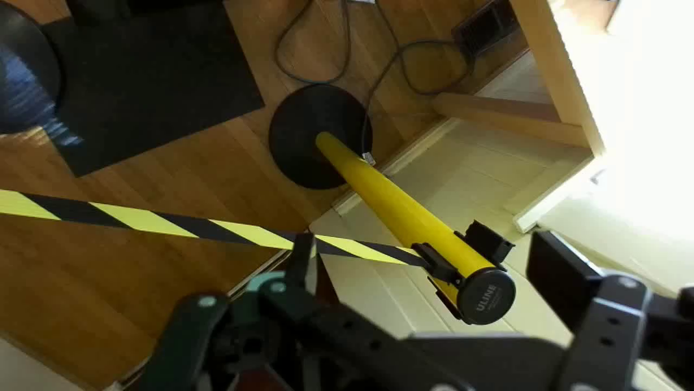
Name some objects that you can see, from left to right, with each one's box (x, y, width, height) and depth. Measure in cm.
round black base: [0, 1, 61, 133], 107.6 cm
black floor mat: [43, 3, 221, 173], 118.1 cm
round black base: [269, 85, 103, 104], 136.0 cm
yellow stanchion post: [316, 132, 199, 192], 44.1 cm
wooden table: [434, 0, 199, 231], 69.4 cm

